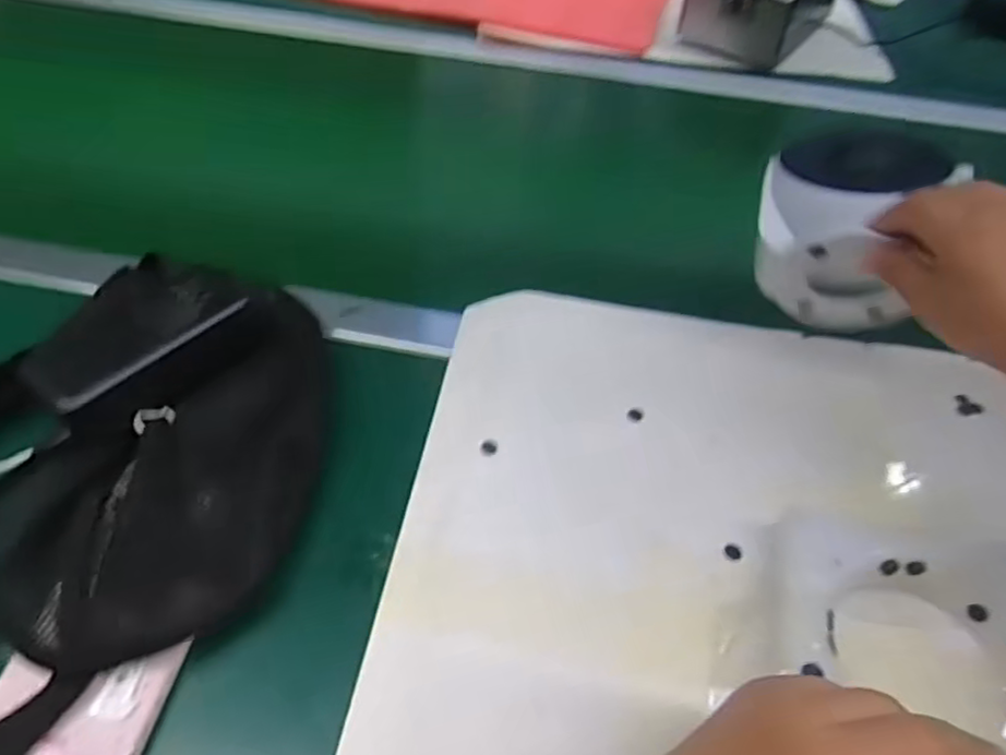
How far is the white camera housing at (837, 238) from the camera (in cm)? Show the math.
Opposite edges: (763, 177), (973, 177)
Physical size ~ 12.8 cm
Size in pixels = 973 - 763 = 210 px
Focal length ~ 700 px
Depth = focal length * physical size / size in pixels = 700 * 12.8 / 210 = 42.7 cm
